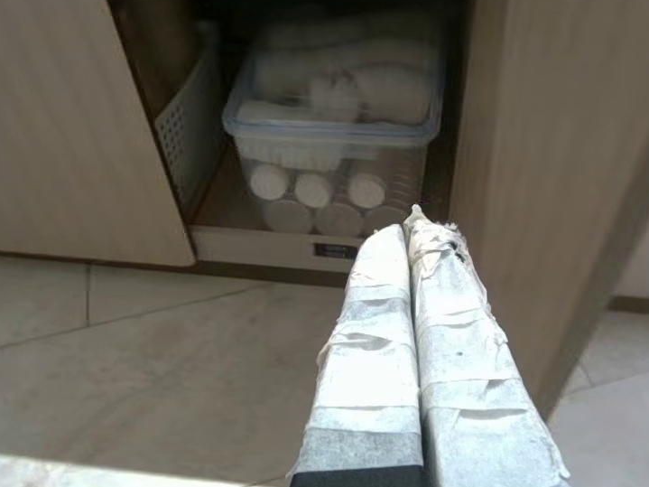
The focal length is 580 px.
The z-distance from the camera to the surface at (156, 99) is 92.4 cm.
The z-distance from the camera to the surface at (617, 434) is 79.4 cm.
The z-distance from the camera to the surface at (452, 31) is 102.3 cm.
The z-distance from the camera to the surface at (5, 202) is 95.5 cm.
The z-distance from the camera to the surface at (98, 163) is 85.0 cm.
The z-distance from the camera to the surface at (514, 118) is 44.1 cm.
